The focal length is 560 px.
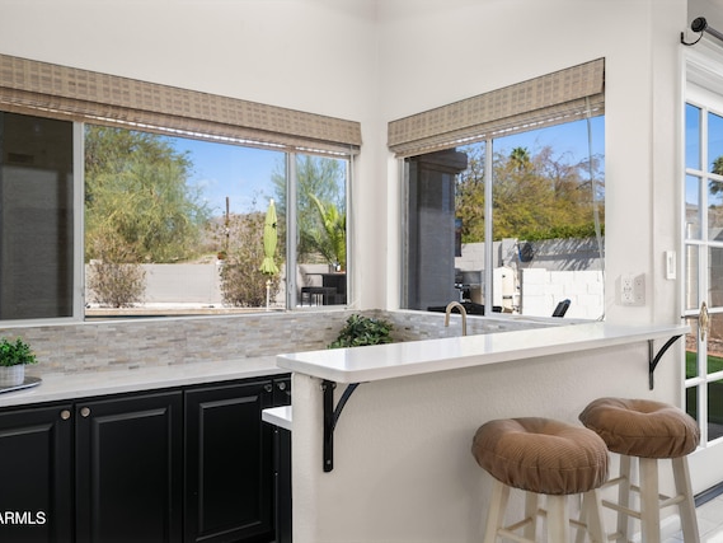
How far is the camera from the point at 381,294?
399cm

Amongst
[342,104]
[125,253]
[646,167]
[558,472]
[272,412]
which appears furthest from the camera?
[342,104]

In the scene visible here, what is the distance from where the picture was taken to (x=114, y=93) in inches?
114

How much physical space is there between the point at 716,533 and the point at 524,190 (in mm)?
1943

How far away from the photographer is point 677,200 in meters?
2.64

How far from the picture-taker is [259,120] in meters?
3.41

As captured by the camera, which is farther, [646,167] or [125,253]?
[125,253]

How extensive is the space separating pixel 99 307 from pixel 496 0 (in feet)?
9.15

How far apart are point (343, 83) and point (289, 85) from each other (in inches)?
17.5

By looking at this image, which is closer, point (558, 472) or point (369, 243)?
point (558, 472)

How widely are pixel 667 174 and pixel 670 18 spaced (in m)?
0.73

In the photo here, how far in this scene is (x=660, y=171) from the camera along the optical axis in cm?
257

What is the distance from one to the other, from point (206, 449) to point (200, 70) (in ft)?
6.79

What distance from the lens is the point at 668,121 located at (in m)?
2.62

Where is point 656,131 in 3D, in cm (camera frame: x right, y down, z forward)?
(134, -63, 255)

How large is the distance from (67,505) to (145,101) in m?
1.99

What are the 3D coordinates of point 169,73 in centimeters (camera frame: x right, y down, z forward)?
(-106, -109, 310)

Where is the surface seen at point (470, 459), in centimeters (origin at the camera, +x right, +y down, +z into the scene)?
(37, 64, 191)

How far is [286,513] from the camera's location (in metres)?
1.73

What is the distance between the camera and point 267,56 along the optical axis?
3.47 m

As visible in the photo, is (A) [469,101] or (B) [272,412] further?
(A) [469,101]

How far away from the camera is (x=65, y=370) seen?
2766 millimetres

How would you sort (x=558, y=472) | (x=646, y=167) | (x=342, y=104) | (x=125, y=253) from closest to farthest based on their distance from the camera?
(x=558, y=472)
(x=646, y=167)
(x=125, y=253)
(x=342, y=104)
